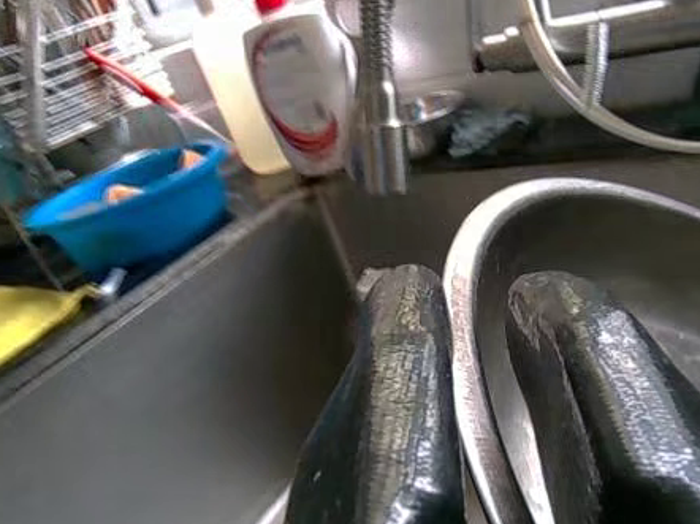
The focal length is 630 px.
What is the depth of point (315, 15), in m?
0.507
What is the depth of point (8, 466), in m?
0.378
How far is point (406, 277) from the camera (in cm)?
9.5
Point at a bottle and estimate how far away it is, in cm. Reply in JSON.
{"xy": [303, 67], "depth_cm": 51.8}
